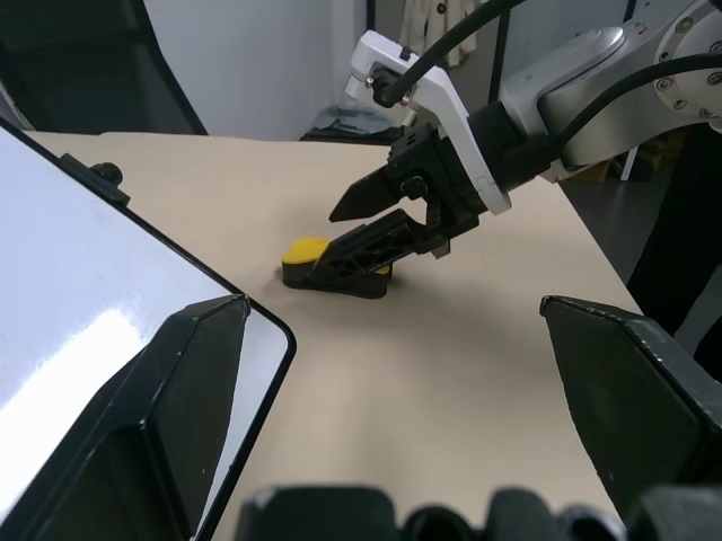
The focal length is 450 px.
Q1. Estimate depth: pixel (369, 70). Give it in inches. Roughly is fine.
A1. 8 in

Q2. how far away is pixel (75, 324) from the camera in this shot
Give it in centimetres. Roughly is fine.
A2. 14 cm

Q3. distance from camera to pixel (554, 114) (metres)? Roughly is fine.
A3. 0.22 m

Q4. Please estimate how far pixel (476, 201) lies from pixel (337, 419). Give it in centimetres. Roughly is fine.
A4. 14 cm

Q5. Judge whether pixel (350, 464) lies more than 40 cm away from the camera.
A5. no

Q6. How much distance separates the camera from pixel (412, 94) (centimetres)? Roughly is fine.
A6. 22 cm

